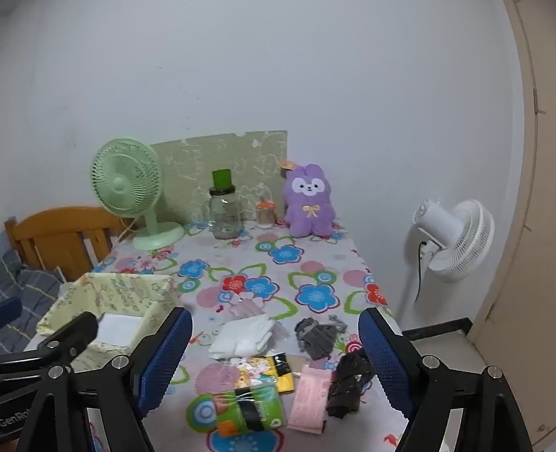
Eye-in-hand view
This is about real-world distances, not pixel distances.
Determine the distance from pixel (275, 405) to pixel (291, 137). About 0.689 m.
Roughly how much farther back than pixel (275, 405) is pixel (294, 35)? About 0.379 m.
Compute the norm of the vector from pixel (260, 52) to pixel (354, 357). About 0.789 m.
How far off is pixel (291, 137) from whoever took this picture? About 0.726 m.
Compute the depth of pixel (260, 52) in camera coordinates. About 0.617 m.
